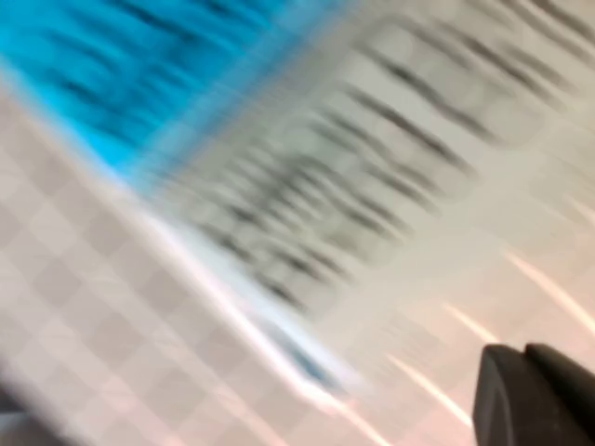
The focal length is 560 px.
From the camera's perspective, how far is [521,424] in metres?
0.085

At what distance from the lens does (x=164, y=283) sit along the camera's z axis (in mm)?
297

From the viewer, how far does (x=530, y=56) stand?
18.4 centimetres

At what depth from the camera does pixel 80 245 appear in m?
0.300

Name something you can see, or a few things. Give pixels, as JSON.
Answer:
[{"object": "blurred flat book", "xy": [279, 140]}]

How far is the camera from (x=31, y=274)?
0.983 feet

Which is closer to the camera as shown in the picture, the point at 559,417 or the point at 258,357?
the point at 559,417

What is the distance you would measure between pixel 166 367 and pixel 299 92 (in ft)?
0.551

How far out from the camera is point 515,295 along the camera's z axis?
0.274 meters

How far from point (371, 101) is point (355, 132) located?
1.2 centimetres

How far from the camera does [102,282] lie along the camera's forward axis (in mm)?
298

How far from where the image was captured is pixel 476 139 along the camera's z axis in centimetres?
19.2

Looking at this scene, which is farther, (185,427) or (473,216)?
(185,427)

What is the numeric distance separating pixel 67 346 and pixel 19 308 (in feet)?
0.106

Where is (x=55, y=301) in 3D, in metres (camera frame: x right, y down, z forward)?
(-0.127, 0.035, 0.300)

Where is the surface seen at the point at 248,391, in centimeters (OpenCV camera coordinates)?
(-2.4, 8.1, 29.2)

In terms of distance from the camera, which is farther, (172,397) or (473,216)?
(172,397)

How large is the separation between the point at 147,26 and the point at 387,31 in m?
0.086
